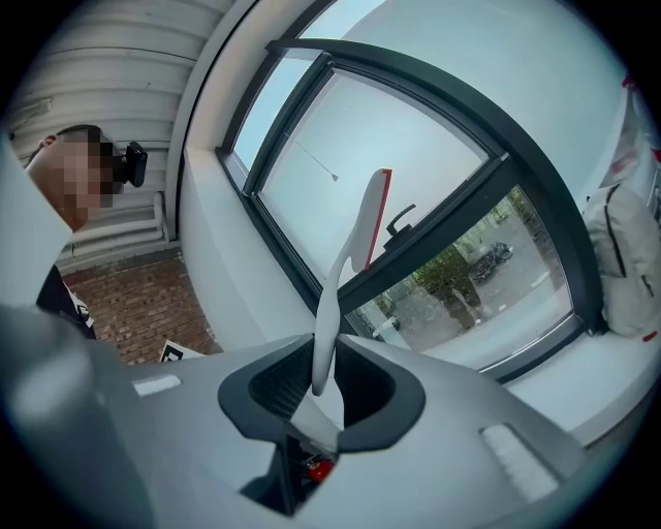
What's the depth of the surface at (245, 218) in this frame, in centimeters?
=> 77 cm
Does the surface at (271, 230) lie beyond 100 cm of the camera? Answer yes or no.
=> No
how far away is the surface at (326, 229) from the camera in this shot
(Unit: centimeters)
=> 67 cm
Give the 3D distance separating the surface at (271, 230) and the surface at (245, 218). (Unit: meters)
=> 0.17 m
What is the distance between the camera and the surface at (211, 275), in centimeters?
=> 71 cm
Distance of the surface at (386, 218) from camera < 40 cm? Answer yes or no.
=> No
